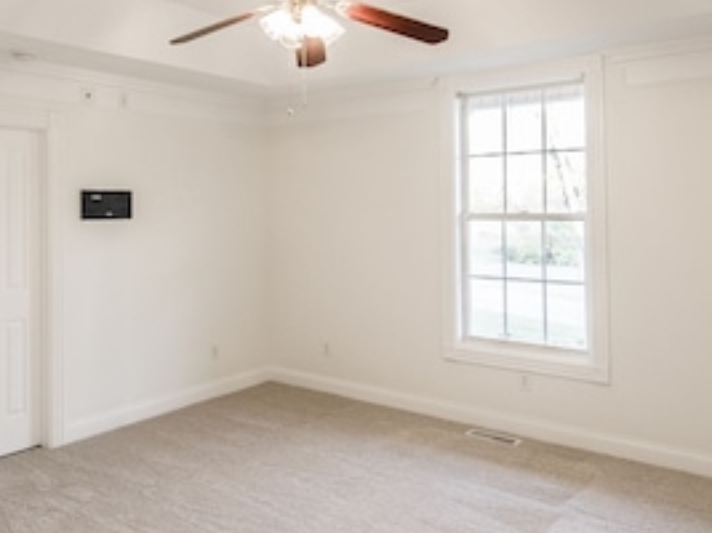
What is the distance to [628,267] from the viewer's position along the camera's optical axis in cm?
455

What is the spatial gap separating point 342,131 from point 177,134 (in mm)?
1282

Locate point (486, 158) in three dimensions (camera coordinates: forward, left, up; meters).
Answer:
(5.14, -0.88, 0.77)

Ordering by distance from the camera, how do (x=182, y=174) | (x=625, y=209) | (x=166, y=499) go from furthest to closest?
(x=182, y=174) → (x=625, y=209) → (x=166, y=499)

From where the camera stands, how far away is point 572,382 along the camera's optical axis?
480 centimetres

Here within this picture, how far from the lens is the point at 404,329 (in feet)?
18.1

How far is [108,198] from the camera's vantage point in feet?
15.6

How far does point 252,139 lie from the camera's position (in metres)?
6.01

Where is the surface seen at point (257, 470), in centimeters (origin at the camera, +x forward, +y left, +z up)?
(427, 59, -114)

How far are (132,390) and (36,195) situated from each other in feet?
5.04

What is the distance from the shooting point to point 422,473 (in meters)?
4.31

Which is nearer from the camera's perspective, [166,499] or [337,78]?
[166,499]

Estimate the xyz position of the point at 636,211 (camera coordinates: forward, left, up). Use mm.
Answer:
(4494, -1628, 348)

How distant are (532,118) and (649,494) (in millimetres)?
2341

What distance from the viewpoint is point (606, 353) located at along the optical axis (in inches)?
183

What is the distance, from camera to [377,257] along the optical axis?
220 inches

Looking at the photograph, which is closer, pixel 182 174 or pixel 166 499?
pixel 166 499

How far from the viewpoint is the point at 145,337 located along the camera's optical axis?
5.17 m

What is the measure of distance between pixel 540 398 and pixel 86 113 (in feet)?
11.4

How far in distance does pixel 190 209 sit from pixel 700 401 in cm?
355

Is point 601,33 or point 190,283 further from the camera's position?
point 190,283

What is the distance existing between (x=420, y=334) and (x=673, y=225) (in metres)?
1.86

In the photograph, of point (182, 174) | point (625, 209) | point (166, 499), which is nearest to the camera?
point (166, 499)
